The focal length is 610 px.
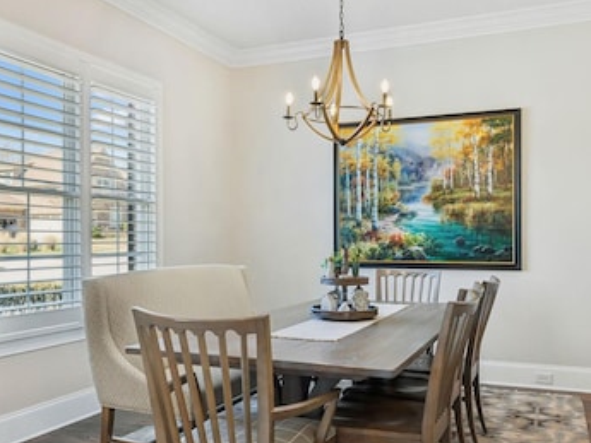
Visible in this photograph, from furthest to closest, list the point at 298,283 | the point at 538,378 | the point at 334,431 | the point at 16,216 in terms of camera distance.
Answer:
the point at 298,283, the point at 538,378, the point at 16,216, the point at 334,431

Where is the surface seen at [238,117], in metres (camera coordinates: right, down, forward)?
(-0.52, -0.97, 5.75)

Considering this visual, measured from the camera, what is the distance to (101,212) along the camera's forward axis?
4.14 metres

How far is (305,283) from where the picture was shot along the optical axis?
542 centimetres

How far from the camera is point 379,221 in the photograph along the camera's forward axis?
16.8 ft

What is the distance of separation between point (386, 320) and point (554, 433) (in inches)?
51.5

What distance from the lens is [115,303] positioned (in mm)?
3156

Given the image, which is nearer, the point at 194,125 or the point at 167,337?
the point at 167,337

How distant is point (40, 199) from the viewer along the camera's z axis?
3.65 meters

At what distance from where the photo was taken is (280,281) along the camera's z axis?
552 cm

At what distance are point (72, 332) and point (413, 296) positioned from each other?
7.96ft

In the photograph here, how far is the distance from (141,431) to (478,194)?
2999mm

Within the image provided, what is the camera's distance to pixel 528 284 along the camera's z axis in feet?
15.3

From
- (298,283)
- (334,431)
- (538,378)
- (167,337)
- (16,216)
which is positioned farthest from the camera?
(298,283)

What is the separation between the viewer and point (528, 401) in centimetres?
419

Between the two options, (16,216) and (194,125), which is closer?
(16,216)

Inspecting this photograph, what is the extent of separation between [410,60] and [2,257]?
3405mm

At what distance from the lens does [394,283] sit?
4455 millimetres

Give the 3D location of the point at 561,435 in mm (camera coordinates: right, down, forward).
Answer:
(1532, 1236, 3463)

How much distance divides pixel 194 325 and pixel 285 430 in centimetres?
58

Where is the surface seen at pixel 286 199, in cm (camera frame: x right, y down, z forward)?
(-7, -20, 552)

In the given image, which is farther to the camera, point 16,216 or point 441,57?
point 441,57

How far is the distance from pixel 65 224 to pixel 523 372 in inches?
136
